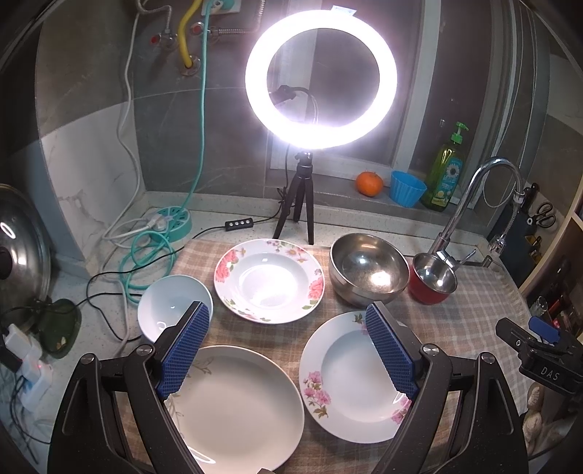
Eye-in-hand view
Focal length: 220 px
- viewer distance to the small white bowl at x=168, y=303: 28.5 centimeters
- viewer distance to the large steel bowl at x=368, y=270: 39.3 centimeters
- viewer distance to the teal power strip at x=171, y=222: 48.2 centimeters
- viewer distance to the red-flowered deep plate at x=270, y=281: 38.3 centimeters
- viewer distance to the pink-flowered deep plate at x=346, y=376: 26.7 centimeters
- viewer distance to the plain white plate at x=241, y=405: 22.5 centimeters
